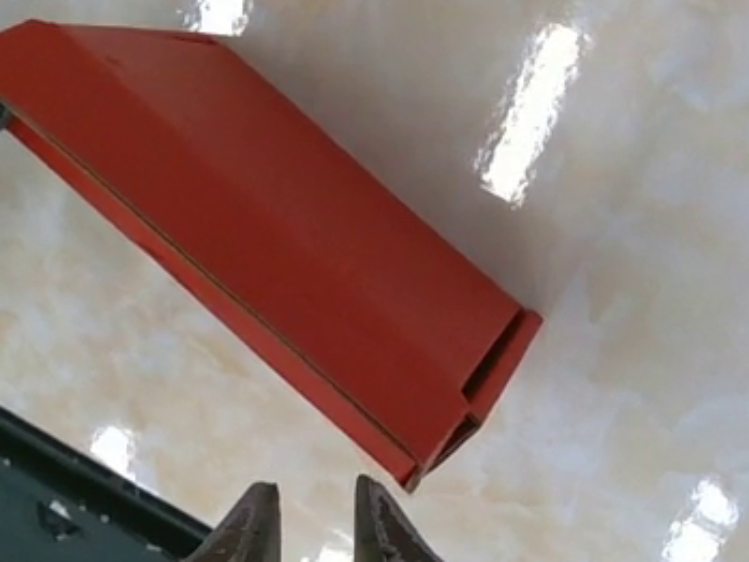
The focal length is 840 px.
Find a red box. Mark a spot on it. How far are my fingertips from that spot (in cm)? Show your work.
Where the fingertips would meet: pixel (317, 496), depth ≈ 14.9 cm
Red box: pixel (385, 327), depth ≈ 17.0 cm
Forward = object depth − fingertip depth = 17.0 − 14.9 = 2.1 cm
Right of the fingertips ≈ 1.3 cm
Down from the fingertips ≈ -3.1 cm
Distance = √(forward² + right² + down²) = √(2.1² + 1.3² + (-3.1)²) = 4.0 cm
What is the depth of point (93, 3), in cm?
25.9
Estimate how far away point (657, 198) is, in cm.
22.0
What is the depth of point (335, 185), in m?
0.215
